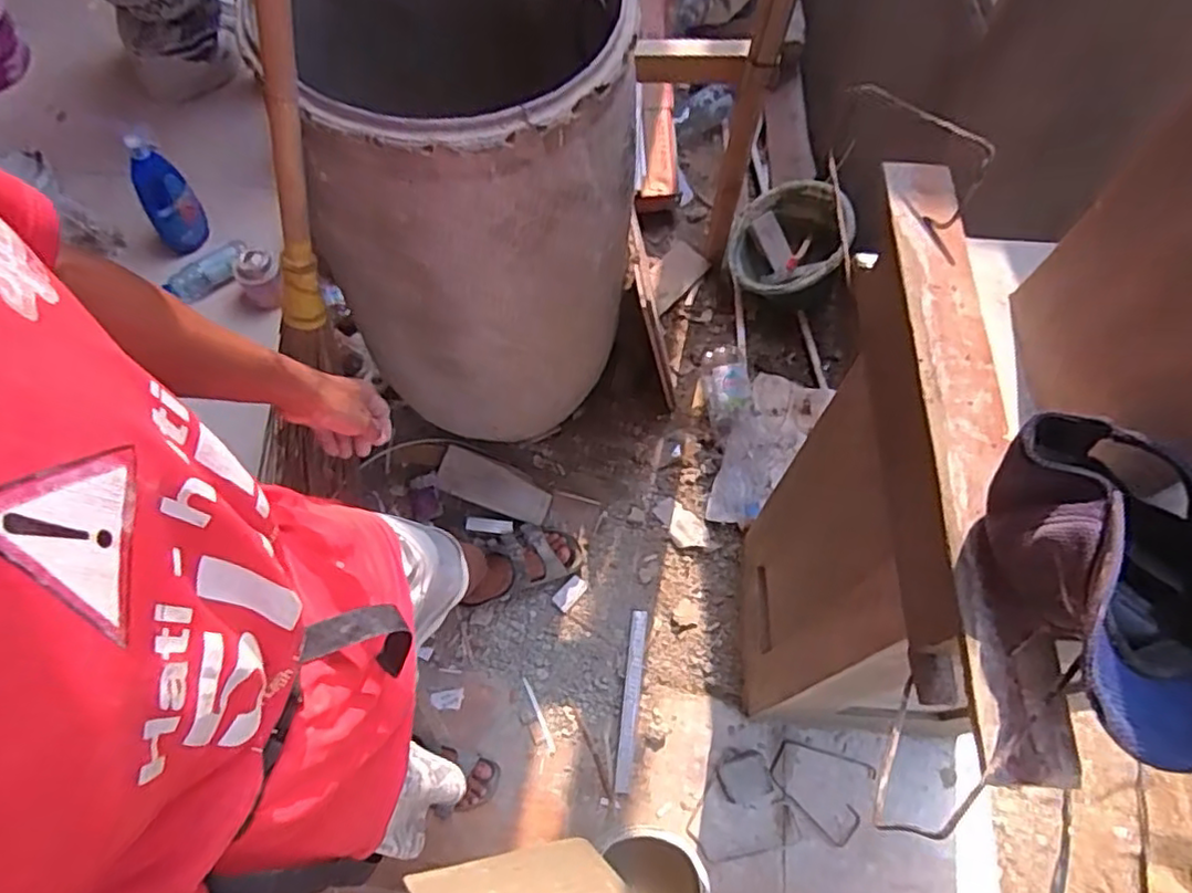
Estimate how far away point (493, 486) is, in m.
1.378
